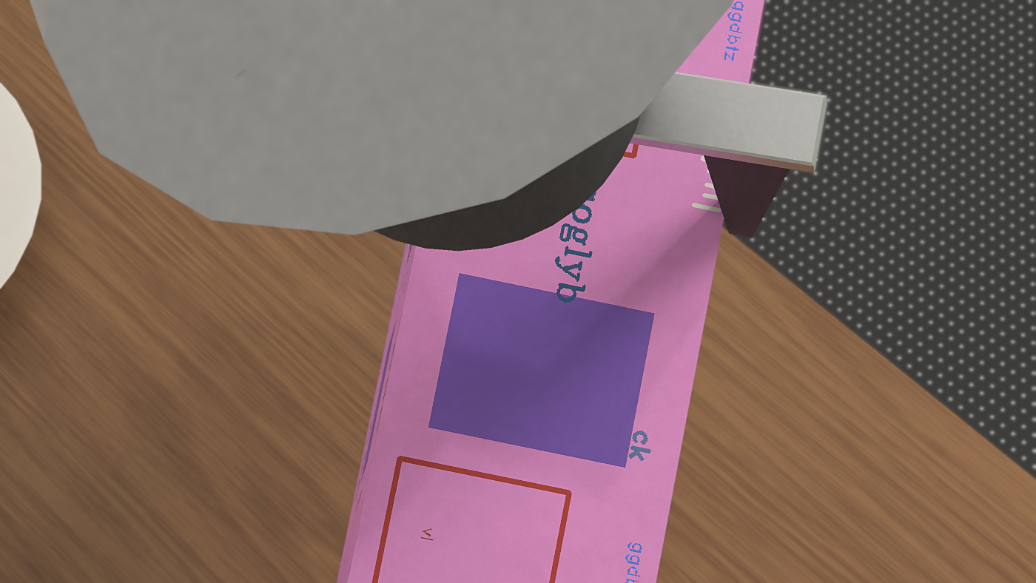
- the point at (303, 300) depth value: 105.8 cm
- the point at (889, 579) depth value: 98.3 cm
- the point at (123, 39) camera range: 45.2 cm
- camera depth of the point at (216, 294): 106.0 cm
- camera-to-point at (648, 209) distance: 72.3 cm
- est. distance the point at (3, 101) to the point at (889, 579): 31.3 cm
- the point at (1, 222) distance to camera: 106.3 cm
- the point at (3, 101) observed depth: 109.7 cm
